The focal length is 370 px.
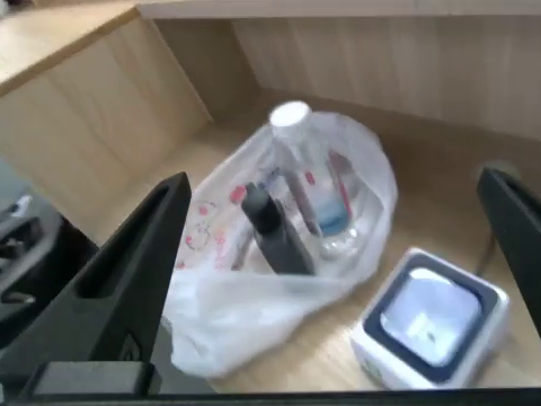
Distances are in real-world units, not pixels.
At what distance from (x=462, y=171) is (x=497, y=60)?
15.1cm

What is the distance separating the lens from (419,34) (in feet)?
1.523

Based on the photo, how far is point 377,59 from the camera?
0.545m

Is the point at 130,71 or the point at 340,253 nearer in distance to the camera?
the point at 340,253

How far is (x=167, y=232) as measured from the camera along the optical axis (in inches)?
4.18

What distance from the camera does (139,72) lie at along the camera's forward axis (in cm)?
70.8

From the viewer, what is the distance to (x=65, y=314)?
7.5cm

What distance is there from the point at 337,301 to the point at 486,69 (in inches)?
13.19

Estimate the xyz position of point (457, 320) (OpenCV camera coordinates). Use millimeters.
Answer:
(156, 99, 294)

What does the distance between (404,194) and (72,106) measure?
0.575 metres

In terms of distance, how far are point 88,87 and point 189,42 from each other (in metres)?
0.203

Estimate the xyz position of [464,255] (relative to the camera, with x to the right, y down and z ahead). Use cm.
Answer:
(22.4, 6.0, 40.5)

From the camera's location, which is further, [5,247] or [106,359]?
[5,247]

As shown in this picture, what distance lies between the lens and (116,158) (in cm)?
73.9

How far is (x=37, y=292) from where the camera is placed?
1685mm

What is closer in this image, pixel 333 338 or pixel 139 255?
pixel 139 255

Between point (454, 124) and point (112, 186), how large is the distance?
24.89 inches

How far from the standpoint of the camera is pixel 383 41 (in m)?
0.513

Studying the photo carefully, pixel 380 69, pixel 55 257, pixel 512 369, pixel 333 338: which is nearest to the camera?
pixel 512 369

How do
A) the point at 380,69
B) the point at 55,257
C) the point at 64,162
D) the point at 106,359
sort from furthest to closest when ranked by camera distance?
the point at 55,257 > the point at 64,162 > the point at 380,69 > the point at 106,359

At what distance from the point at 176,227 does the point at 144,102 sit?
685 millimetres

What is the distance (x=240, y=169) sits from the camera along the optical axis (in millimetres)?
509

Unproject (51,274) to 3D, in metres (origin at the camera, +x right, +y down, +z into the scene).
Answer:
(-0.965, 0.317, 1.710)
